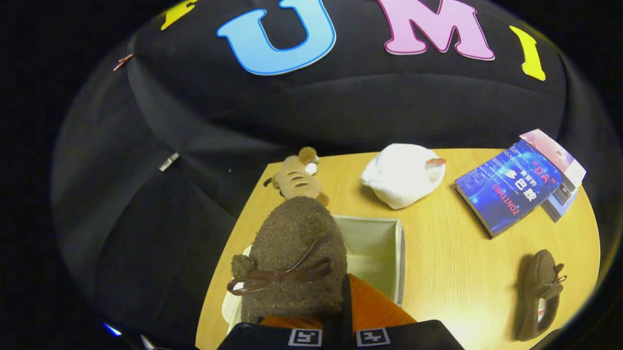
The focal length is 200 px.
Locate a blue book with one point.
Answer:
[509,187]

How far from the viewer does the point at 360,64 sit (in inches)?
17.49

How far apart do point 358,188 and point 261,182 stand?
13.78 inches

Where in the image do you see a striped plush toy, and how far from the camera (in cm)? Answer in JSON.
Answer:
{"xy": [297, 178], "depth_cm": 52.2}

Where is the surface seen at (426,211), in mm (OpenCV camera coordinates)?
(250, 86, 371)

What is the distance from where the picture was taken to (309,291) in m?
0.099

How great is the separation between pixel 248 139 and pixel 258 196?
0.912ft

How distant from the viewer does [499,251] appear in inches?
8.72

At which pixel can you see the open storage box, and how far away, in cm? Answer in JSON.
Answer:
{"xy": [379, 250], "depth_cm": 28.7}

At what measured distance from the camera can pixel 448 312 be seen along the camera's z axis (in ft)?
0.639

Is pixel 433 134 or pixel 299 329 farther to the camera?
pixel 433 134

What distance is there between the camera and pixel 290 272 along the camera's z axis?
111 mm

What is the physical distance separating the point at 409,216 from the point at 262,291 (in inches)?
14.57

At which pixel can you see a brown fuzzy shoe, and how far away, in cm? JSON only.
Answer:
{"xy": [295, 262], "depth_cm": 11.7}

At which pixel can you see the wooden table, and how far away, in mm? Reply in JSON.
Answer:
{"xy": [455, 275], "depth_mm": 241}

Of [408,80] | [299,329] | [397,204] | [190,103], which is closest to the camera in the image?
[299,329]

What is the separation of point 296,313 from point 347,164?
1.716 feet

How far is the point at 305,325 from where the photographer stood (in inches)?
2.77

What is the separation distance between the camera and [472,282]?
21.1cm

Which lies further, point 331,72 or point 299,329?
point 331,72

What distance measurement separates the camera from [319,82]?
513mm

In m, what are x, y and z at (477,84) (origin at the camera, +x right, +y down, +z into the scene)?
(0.457, -0.336, 0.359)
